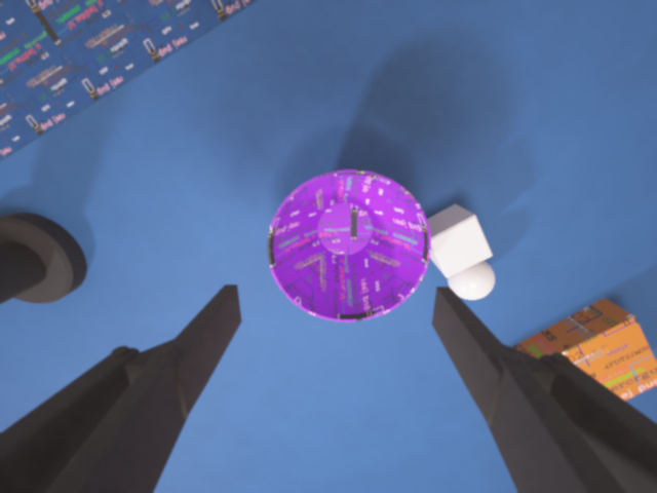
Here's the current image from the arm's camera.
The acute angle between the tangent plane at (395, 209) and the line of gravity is 30°.
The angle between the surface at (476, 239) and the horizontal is 1°.
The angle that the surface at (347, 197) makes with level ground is 55°.
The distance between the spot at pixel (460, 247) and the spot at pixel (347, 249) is 10 cm.
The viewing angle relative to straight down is 21°.
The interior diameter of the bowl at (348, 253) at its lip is 12 cm.
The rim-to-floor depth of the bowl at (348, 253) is 6 cm.
